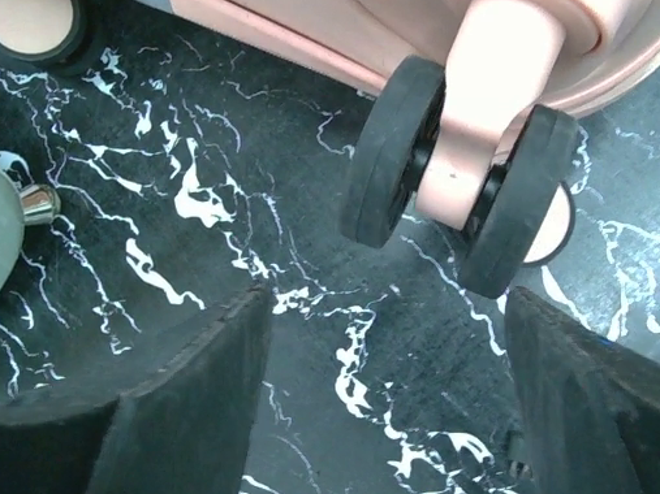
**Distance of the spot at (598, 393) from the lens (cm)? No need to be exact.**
Roughly 8 cm from the viewpoint.

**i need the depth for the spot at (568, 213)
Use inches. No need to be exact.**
It's about 12 in away.

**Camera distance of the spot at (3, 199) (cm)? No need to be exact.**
It's roughly 31 cm from the lens.

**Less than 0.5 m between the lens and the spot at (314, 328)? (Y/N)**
Y

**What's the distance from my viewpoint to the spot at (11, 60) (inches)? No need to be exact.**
15 in or so.

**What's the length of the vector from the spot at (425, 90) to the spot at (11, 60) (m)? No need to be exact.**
~0.35 m

